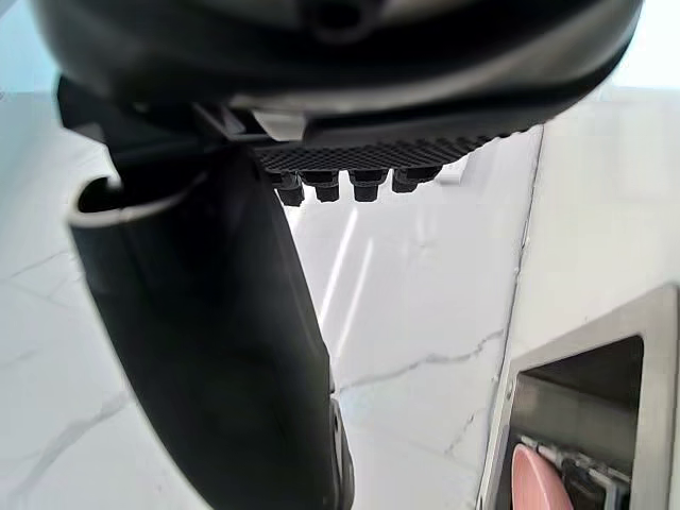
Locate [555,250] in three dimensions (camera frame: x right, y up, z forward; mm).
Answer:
(410, 21, 631)

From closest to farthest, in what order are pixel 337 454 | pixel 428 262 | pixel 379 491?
pixel 337 454 → pixel 379 491 → pixel 428 262

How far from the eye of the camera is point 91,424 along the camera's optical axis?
2.506 ft

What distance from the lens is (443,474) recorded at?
55.3cm

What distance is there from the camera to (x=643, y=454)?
0.126 metres

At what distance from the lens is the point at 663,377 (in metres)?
0.128

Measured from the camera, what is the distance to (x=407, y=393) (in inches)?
24.15

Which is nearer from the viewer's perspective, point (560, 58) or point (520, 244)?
point (560, 58)

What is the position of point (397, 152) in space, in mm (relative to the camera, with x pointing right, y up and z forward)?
(12, 24, 72)

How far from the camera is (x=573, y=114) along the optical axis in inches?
28.23

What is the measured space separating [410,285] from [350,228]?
20.4 cm

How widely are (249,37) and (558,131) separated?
0.867m

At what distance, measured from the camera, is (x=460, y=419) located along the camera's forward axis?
1.885 feet

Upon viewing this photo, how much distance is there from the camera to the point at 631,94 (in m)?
0.691

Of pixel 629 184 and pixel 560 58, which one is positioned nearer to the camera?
pixel 560 58

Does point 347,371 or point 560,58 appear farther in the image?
point 347,371

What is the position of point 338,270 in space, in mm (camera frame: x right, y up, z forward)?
(-16, -23, 747)

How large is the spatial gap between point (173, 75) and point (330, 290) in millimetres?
695

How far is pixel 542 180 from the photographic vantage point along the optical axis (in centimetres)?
68.6

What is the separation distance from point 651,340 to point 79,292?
1.208m

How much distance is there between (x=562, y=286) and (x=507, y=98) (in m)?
0.674

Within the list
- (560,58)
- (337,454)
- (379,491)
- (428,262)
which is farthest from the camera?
(428,262)
